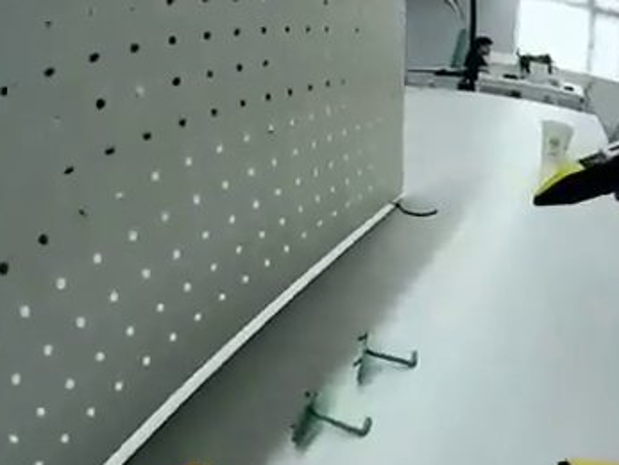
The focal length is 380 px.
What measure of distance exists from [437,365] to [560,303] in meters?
0.15

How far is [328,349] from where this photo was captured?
0.929 feet

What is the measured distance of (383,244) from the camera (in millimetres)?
418

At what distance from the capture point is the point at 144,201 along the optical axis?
0.21 m

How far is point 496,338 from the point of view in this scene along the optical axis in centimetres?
26.5

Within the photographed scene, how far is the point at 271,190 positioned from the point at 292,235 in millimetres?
53

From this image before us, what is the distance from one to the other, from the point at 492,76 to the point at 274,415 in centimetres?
392.0

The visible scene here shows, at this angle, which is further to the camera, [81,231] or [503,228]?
[503,228]

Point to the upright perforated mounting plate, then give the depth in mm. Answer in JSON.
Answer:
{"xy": [127, 197], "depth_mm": 199}

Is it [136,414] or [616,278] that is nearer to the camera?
[136,414]

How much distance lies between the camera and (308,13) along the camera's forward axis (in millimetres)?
278

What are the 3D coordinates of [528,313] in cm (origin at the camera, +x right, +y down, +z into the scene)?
(19.0, 6.7, 28.5)

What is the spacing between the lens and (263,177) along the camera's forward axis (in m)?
0.29

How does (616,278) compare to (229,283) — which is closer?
(229,283)

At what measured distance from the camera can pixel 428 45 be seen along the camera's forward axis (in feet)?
14.94

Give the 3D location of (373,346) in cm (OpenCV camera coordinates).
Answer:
(4.8, 8.7, 28.0)

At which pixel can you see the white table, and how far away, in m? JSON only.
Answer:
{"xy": [487, 448], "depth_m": 0.184}

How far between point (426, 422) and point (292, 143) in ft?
0.77

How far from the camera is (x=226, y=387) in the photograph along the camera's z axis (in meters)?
0.26
